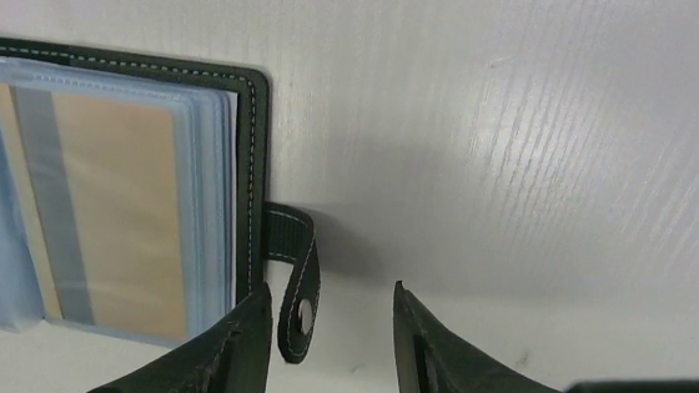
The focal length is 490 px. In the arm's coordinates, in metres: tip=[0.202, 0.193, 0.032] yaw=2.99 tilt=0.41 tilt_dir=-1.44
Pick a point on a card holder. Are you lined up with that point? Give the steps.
Card holder: pixel (114, 166)
Where the gripper would land: (340, 268)
Error right in the image ≈ -0.067 m
Error up in the image ≈ 0.038 m
Image right, in the arm's axes = (cos(yaw), sin(yaw)) = (cos(2.99), sin(2.99)) = (-0.989, 0.151)
Image up, in the arm's axes = (-sin(yaw), cos(yaw)) = (-0.151, -0.989)
Move = error right × image right + error up × image up = -0.067 × (-0.989, 0.151) + 0.038 × (-0.151, -0.989) = (0.061, -0.048) m
New position = tip + move = (0.202, 0.193) + (0.061, -0.048) = (0.263, 0.145) m
Distance to move = √(0.061² + (-0.048)²) = 0.078 m
Lined up (within 0.02 m)? 0.078 ≥ 0.02, so no
